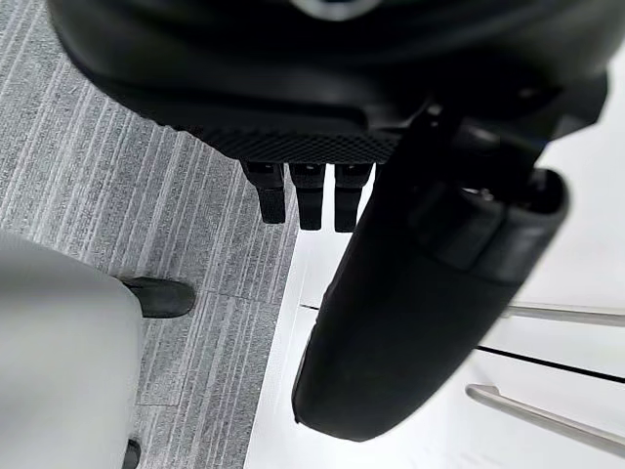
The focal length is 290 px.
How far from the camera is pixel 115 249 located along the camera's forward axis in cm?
51.3

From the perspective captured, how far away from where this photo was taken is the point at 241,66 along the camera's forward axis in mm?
41

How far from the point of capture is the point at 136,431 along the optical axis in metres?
0.513

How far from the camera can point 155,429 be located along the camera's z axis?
0.527 meters

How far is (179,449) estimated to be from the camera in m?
0.541

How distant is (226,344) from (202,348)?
4.4 centimetres

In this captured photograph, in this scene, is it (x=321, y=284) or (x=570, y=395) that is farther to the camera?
(x=321, y=284)

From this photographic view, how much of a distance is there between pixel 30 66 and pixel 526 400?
0.793 m

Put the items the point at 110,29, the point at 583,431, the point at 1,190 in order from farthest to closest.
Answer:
the point at 1,190, the point at 583,431, the point at 110,29

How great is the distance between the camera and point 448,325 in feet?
0.160

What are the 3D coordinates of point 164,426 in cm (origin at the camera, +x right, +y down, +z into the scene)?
(-29.6, 32.1, 53.3)

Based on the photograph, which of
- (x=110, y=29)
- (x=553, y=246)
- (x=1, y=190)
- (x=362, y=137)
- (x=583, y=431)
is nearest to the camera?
(x=110, y=29)

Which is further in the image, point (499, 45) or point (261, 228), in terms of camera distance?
point (261, 228)

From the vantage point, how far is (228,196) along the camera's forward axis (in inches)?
23.69

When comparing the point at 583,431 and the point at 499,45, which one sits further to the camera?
the point at 583,431

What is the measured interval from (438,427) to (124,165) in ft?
2.009

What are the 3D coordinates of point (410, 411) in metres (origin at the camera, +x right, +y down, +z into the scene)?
(0.019, 0.036, 0.066)

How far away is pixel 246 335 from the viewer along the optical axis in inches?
23.97

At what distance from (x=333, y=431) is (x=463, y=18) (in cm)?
8.2

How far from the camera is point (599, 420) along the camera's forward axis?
15.6cm

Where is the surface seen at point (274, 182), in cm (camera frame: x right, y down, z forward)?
(-2.5, -3.2, 13.8)

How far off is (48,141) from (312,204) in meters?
0.575

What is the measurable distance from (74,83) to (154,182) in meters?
0.204
